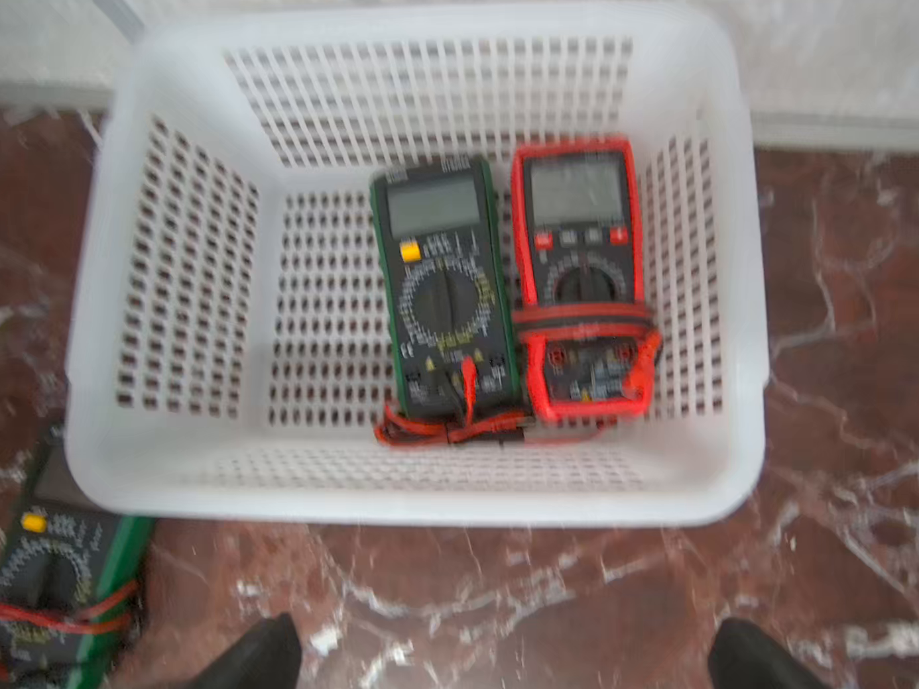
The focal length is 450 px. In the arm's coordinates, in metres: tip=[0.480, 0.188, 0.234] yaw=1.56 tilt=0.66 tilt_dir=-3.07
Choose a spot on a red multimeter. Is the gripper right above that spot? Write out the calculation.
Red multimeter: at (584, 322)
Spot straight below the gripper: (525, 523)
Error right in the picture ≈ 0.037 m
Error up in the picture ≈ 0.111 m
Picture right, in the arm's axes = (cos(yaw), sin(yaw)) = (cos(1.56), sin(1.56)) = (0.011, 1.000)
Picture up, in the arm's axes = (-sin(yaw), cos(yaw)) = (-1.000, 0.011)
Move = error right · picture right + error up · picture up = 0.037 · (0.011, 1.000) + 0.111 · (-1.000, 0.011) = (-0.111, 0.038) m
New position = tip + move = (0.480, 0.188) + (-0.111, 0.038) = (0.369, 0.226) m
Distance to move = √((-0.111)² + 0.038²) = 0.117 m
Lined up (within 0.02 m)? 0.117 ≥ 0.02, so no
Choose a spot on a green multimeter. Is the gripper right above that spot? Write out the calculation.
Green multimeter: at (429, 201)
Spot straight below the gripper: (525, 523)
Error right in the picture ≈ -0.064 m
Error up in the picture ≈ 0.207 m
Picture right, in the arm's axes = (cos(yaw), sin(yaw)) = (cos(1.56), sin(1.56)) = (0.011, 1.000)
Picture up, in the arm's axes = (-sin(yaw), cos(yaw)) = (-1.000, 0.011)
Move = error right · picture right + error up · picture up = -0.064 · (0.011, 1.000) + 0.207 · (-1.000, 0.011) = (-0.208, -0.062) m
New position = tip + move = (0.480, 0.188) + (-0.208, -0.062) = (0.272, 0.126) m
Distance to move = √((-0.208)² + (-0.062)²) = 0.217 m
Lined up (within 0.02 m)? 0.217 ≥ 0.02, so no
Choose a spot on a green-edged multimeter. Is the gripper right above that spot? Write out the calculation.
Green-edged multimeter: at (71, 557)
Spot straight below the gripper: (525, 523)
Error right in the picture ≈ -0.297 m
Error up in the picture ≈ -0.020 m
Picture right, in the arm's axes = (cos(yaw), sin(yaw)) = (cos(1.56), sin(1.56)) = (0.011, 1.000)
Picture up, in the arm's axes = (-sin(yaw), cos(yaw)) = (-1.000, 0.011)
Move = error right · picture right + error up · picture up = -0.297 · (0.011, 1.000) + (-0.020) · (-1.000, 0.011) = (0.017, -0.297) m
New position = tip + move = (0.480, 0.188) + (0.017, -0.297) = (0.497, -0.109) m
Distance to move = √(0.017² + (-0.297)²) = 0.297 m
Lined up (within 0.02 m)? 0.297 ≥ 0.02, so no
